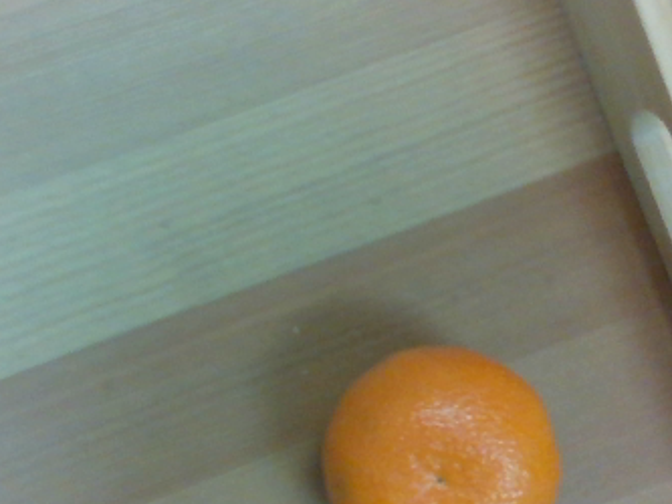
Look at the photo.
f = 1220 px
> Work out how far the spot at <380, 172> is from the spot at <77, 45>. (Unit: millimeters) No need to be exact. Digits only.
74
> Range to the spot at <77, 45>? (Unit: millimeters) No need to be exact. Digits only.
270
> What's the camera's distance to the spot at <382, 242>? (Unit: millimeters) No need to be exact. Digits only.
281
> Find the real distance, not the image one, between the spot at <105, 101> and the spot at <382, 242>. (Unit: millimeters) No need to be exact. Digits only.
70
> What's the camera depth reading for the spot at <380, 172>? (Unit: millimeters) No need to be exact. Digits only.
281
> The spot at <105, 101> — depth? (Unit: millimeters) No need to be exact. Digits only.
271
